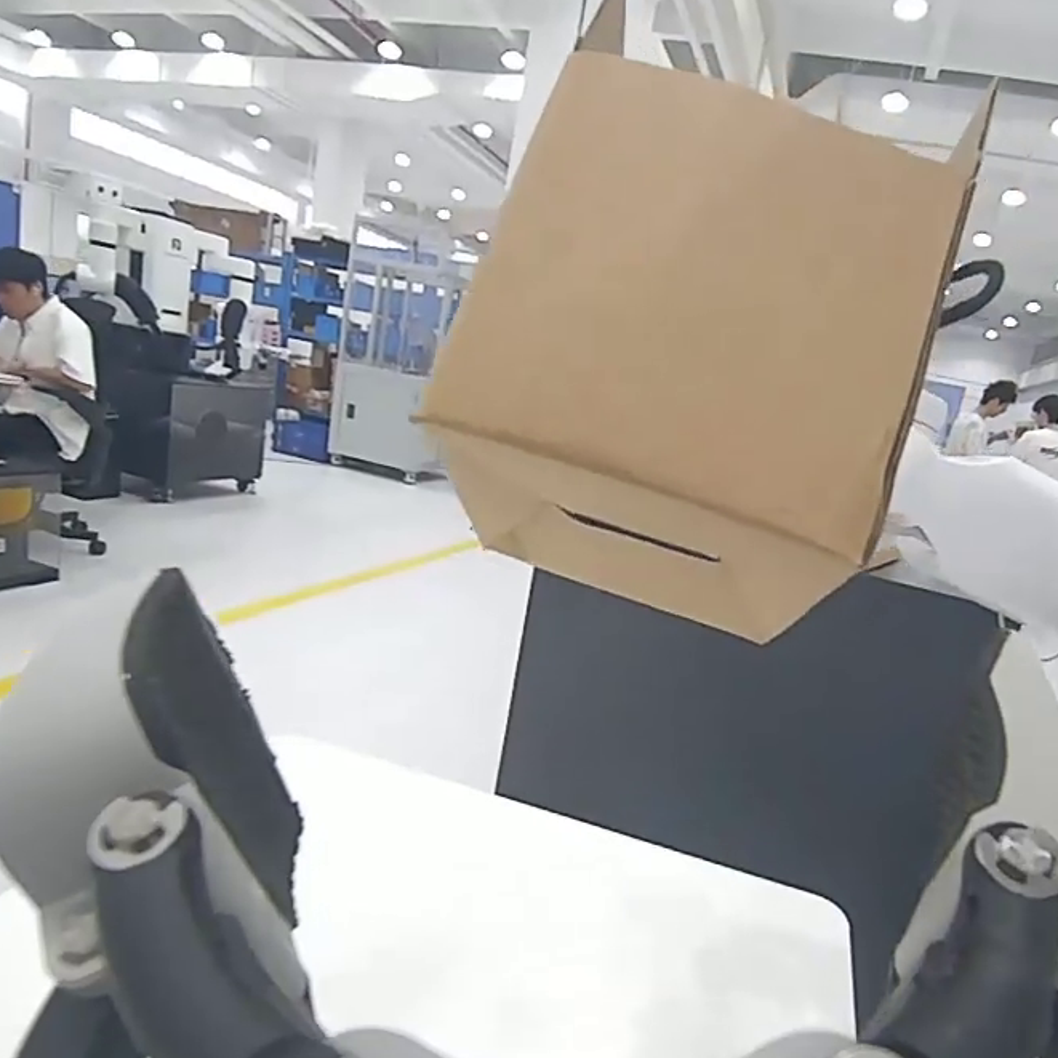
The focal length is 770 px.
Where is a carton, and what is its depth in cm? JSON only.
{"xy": [706, 354], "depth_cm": 11.7}
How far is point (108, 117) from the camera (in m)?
5.979
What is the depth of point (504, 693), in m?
2.679
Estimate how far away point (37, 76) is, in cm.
577.6
